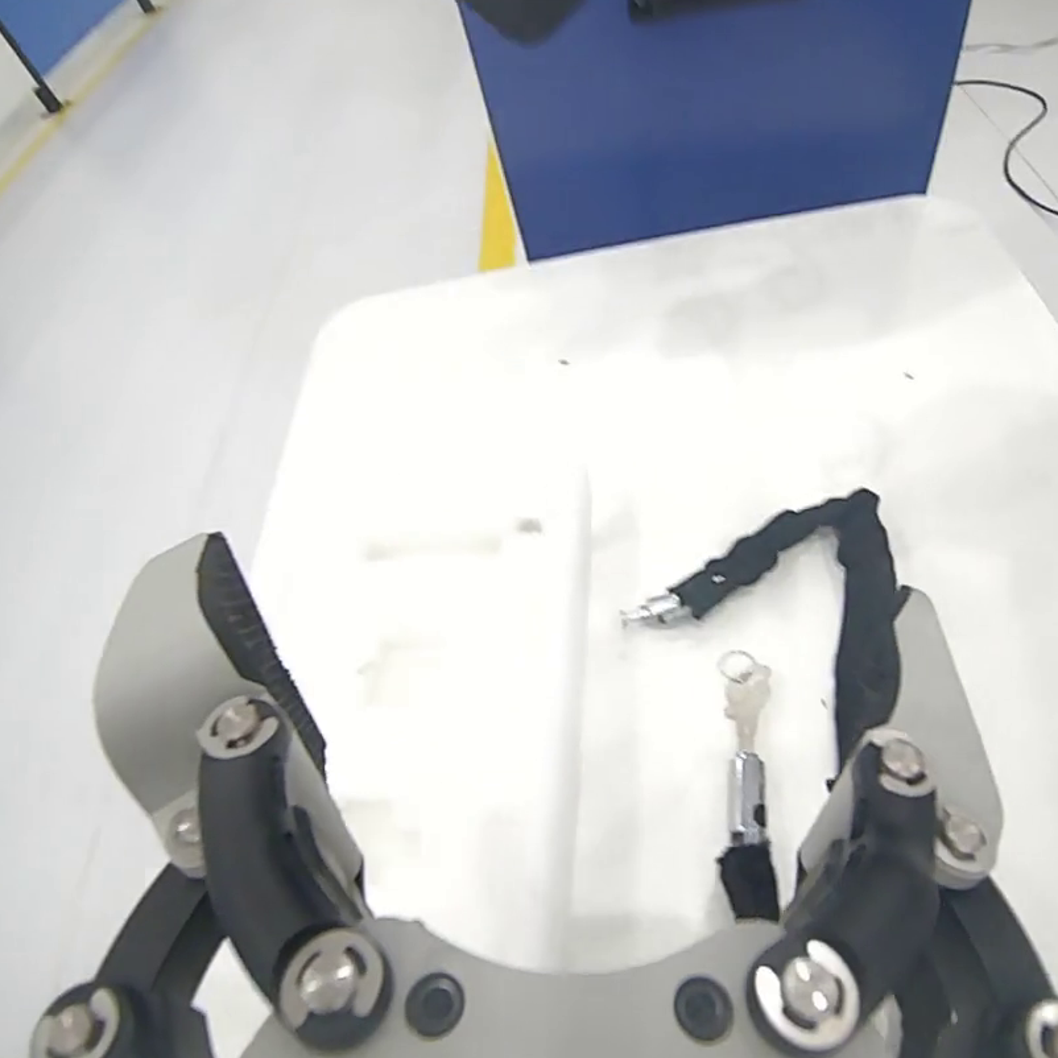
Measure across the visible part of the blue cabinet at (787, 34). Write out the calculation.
Physical span ≈ 40.3 cm
Edge pixels: (481, 86), (970, 3)
Apparent span = √((970 - 481)² + (86 - 3)²) = 496 px
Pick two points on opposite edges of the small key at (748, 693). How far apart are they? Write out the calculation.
Physical span ≈ 5.3 cm
Edge pixels: (742, 652), (756, 749)
Apparent span = √((756 - 742)² + (749 - 652)²) = 98 px
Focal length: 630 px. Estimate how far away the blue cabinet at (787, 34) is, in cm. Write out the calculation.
Distance from the camera = focal length × physical span / apparent span = 630 × 40.3 / 496 = 51.2 cm
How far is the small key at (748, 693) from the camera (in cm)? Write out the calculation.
Distance from the camera = focal length × physical span / apparent span = 630 × 5.3 / 98 = 34.1 cm
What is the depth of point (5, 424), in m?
1.69
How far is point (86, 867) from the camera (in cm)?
100.2
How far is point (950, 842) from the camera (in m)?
0.08
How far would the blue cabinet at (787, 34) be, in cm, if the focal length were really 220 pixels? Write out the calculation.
Distance from the camera = focal length × physical span / apparent span = 220 × 40.3 / 496 = 17.9 cm
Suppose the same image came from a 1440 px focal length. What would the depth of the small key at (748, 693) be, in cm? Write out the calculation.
Distance from the camera = focal length × physical span / apparent span = 1440 × 5.3 / 98 = 77.9 cm
